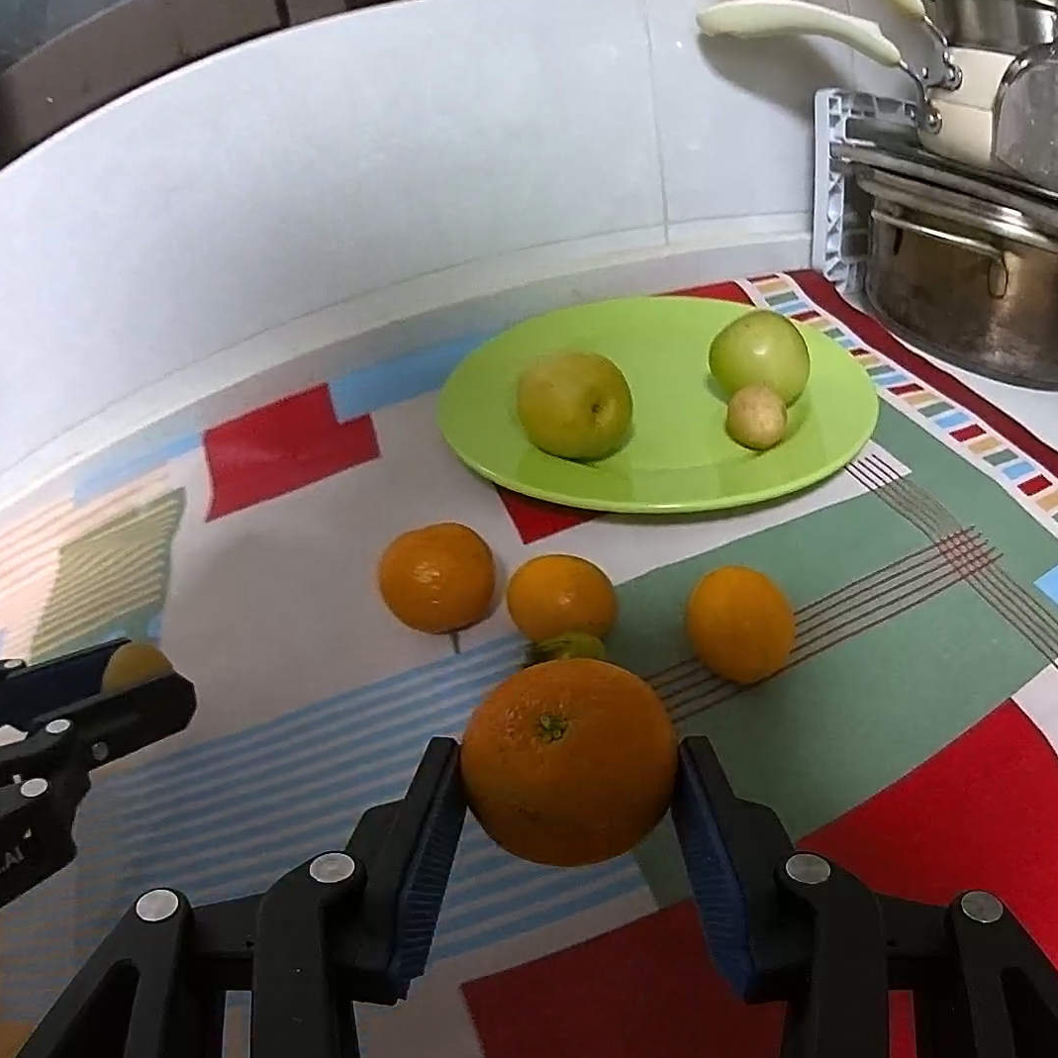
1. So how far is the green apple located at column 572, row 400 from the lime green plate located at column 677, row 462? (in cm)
5.5 cm.
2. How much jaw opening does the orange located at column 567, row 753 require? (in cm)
4.0 cm.
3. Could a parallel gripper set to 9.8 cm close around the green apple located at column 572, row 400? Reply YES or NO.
YES.
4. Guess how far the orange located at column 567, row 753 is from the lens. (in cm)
10.1 cm.
